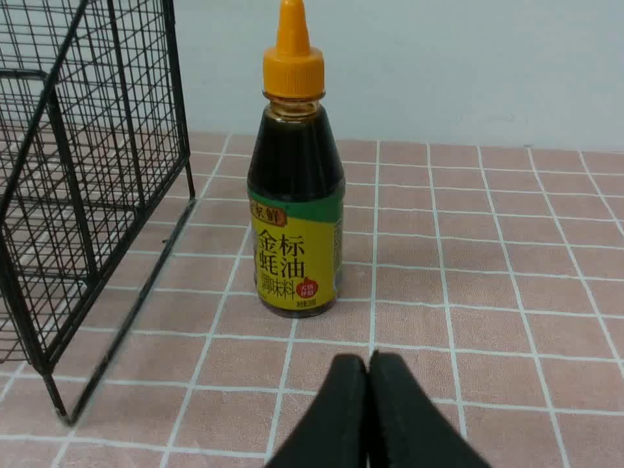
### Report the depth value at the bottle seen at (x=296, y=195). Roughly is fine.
33 centimetres

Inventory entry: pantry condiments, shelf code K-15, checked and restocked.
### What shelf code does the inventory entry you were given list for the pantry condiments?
The shelf code listed is K-15.

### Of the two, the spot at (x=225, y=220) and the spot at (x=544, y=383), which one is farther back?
The spot at (x=225, y=220)

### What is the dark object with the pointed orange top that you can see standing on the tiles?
A bottle of sauce

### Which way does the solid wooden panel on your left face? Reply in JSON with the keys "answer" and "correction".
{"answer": null, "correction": "The thing on the left is not a solid wooden panel; it is a black wire mesh frame."}

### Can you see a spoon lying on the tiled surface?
No, there's no spoon.

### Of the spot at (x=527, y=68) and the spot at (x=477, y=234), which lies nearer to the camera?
The spot at (x=477, y=234)

